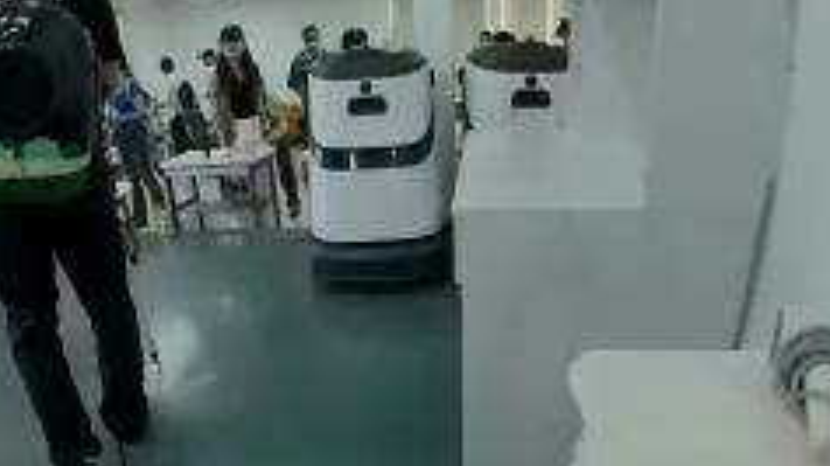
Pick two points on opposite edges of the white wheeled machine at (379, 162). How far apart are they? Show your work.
Physical size ≈ 104.4 cm
Edges: (379, 50), (379, 285)
Size in the image = 285 − 50 = 235 px
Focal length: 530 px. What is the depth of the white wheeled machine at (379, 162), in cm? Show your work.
Depth = focal length × physical size ÷ size in the image = 530 × 104.4 ÷ 235 = 235.5 cm
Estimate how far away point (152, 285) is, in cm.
278.5
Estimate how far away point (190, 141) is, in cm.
369.4
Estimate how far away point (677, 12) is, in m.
0.796
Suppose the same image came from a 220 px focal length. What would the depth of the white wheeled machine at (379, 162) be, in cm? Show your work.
Depth = focal length × physical size ÷ size in the image = 220 × 104.4 ÷ 235 = 97.7 cm
